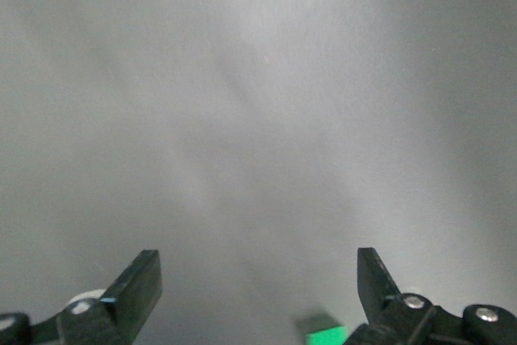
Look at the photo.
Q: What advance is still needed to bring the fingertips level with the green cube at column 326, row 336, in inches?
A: ~5.8 inches
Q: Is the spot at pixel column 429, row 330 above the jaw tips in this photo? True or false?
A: false
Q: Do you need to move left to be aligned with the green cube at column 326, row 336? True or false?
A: false
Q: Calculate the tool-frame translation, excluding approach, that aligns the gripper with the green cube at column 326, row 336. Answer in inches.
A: right: 2.1 inches / down: 5.4 inches
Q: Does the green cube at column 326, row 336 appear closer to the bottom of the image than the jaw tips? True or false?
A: true
